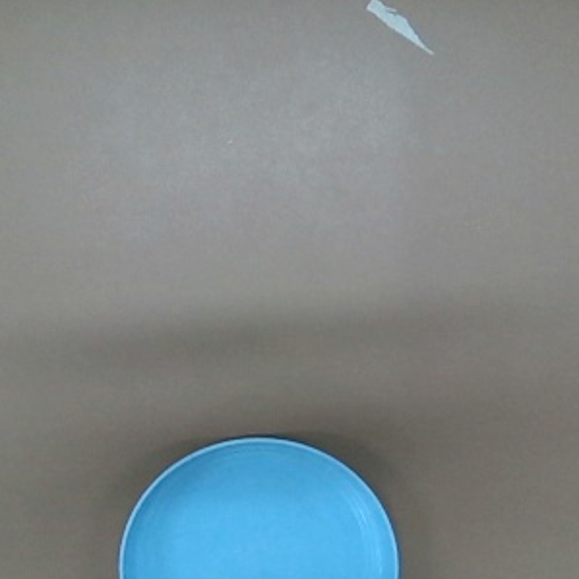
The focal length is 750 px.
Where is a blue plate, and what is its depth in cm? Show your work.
Position in the image: (258, 556)
Opposite edges: (121, 568), (397, 568)
Size in the image = 397 - 121 = 276 px
True size ≈ 19.7 cm
Distance from the camera = focal length * true size / size in the image = 750 * 19.7 / 276 = 53.5 cm
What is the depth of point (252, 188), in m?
0.518
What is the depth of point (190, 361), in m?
0.535
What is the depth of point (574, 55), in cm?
50.6
